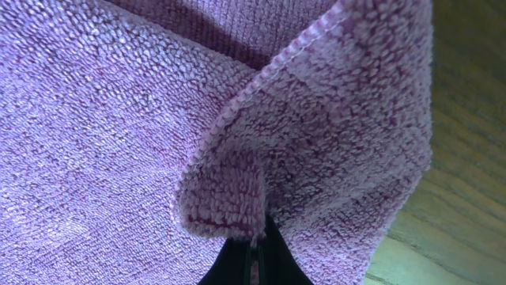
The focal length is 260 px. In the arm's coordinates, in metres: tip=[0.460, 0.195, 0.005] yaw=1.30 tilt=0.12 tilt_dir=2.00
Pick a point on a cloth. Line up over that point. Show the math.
Cloth: at (229, 190)
Going straight down, the gripper lands at: (247, 214)
Offset right in the image ≈ -0.008 m
Offset up in the image ≈ 0.021 m
Image right, in the arm's axes = (cos(yaw), sin(yaw)) = (cos(1.30), sin(1.30)) = (0.267, 0.964)
Image up, in the arm's axes = (-sin(yaw), cos(yaw)) = (-0.964, 0.267)
Move = offset right × image right + offset up × image up = -0.008 × (0.267, 0.964) + 0.021 × (-0.964, 0.267) = (-0.022, -0.002) m
Target = tip + move = (0.460, 0.195) + (-0.022, -0.002) = (0.438, 0.193) m
Length of the move = √((-0.022)² + (-0.002)²) = 0.022 m
Already lined up (within 0.02 m)? 0.022 ≥ 0.02, so no
